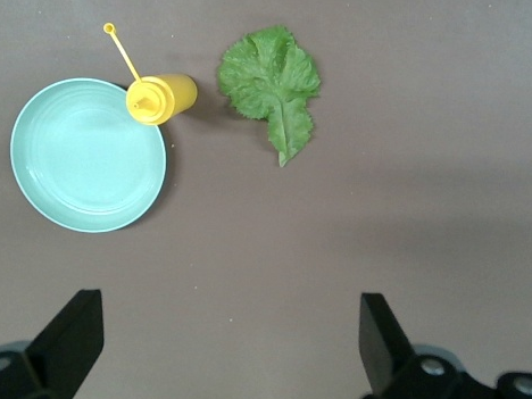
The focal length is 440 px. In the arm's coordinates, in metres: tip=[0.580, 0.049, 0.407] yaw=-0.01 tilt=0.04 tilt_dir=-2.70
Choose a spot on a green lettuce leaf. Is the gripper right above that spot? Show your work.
Green lettuce leaf: at (267, 75)
Spot straight below the gripper: (263, 147)
Error right in the picture ≈ 0.006 m
Error up in the picture ≈ 0.091 m
Picture right, in the arm's axes = (cos(yaw), sin(yaw)) = (cos(-0.01), sin(-0.01)) = (1.000, -0.010)
Picture up, in the arm's axes = (-sin(yaw), cos(yaw)) = (0.010, 1.000)
Move = error right × picture right + error up × picture up = 0.006 × (1.000, -0.010) + 0.091 × (0.010, 1.000) = (0.007, 0.091) m
Goal = tip + move = (0.580, 0.049) + (0.007, 0.091) = (0.587, 0.140) m
Distance to move = √(0.007² + 0.091²) = 0.091 m
Lined up (within 0.02 m)? 0.091 ≥ 0.02, so no
